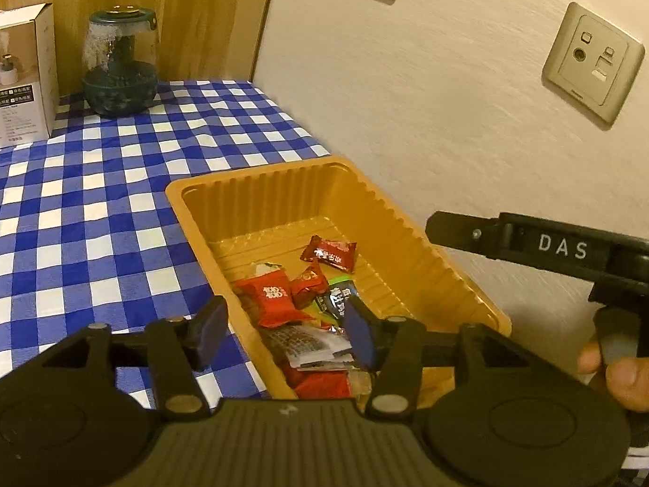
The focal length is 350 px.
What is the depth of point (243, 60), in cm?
66.9
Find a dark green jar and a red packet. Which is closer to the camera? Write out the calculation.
Dark green jar: pixel (120, 79), depth ≈ 45.0 cm
Red packet: pixel (337, 254), depth ≈ 36.2 cm
Comparison: 36.2 < 45.0
Closer to the camera: red packet
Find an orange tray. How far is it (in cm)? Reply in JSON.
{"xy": [240, 218], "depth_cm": 35.9}
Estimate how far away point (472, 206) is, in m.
0.353
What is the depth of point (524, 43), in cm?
25.4
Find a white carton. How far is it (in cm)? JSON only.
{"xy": [4, 54], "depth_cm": 30.7}
